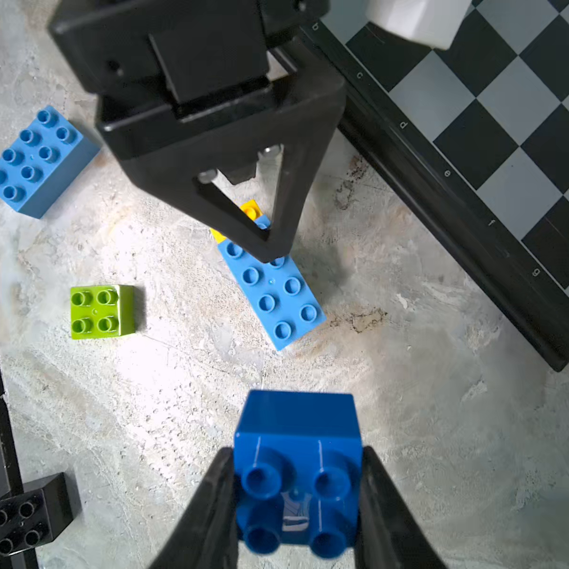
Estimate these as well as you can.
Q1. Suppose another picture is butted against this photo's left edge. Is the dark blue square lego brick at pixel x=34, y=170 nearer that shared border than the opposite edge?
A1. Yes

Q2. Is there more horizontal room between the dark blue square lego brick at pixel x=34, y=170 and the left edge of the photo than between it and the right edge?
A2. No

